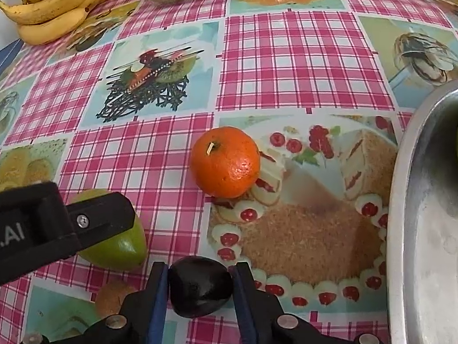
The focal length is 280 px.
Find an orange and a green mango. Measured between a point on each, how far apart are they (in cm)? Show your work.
Orange: at (224, 162), depth ≈ 12.6 cm
Green mango: at (122, 251), depth ≈ 12.7 cm
Offset across the image ≈ 6.4 cm
Depth offset = 12.7 − 12.6 = 0.1 cm
Distance = √(offset across the image² + depth offset²) = √(6.4² + 0.1²) = 6.4 cm
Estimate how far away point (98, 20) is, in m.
0.31
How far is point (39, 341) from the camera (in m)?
0.06
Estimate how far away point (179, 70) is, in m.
0.20
